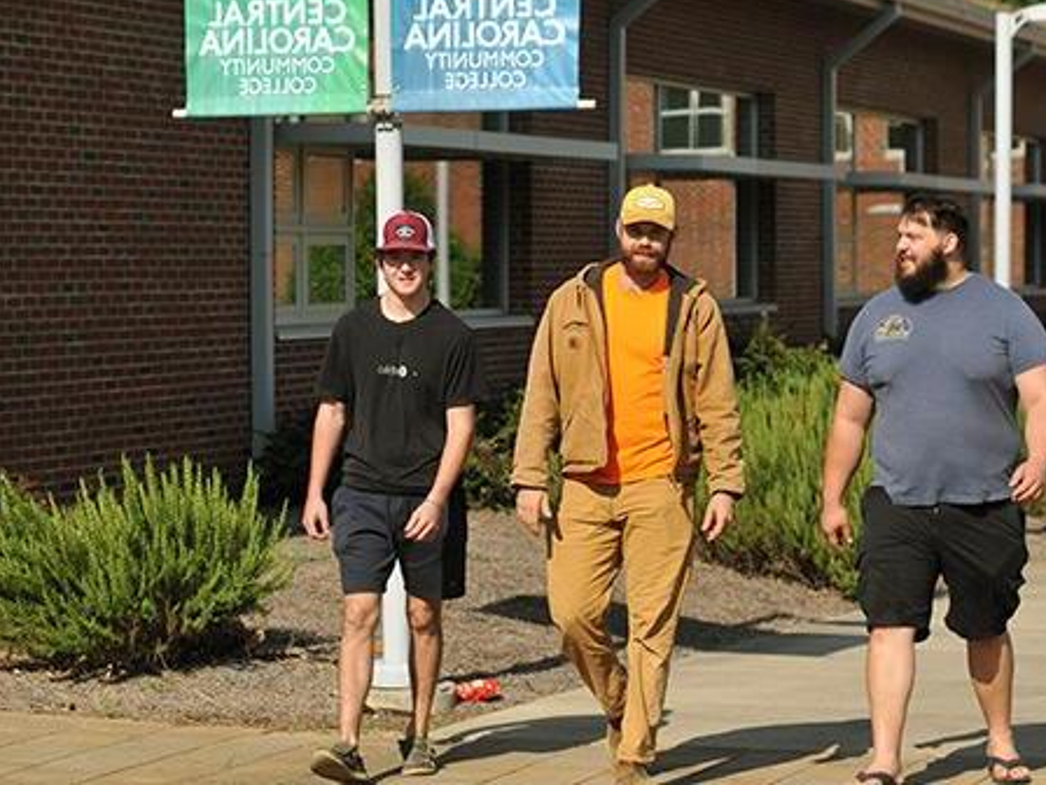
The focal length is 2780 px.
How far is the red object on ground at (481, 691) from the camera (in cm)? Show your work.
Endpoints: (455, 691), (501, 689)
Actual span ≈ 20.2 cm
Span in the image = √((501 − 455)² + (691 − 689)²) = 46 px
Distance = focal length × actual span ÷ span in the image = 2780 × 20.2 ÷ 46 = 1220.8 cm
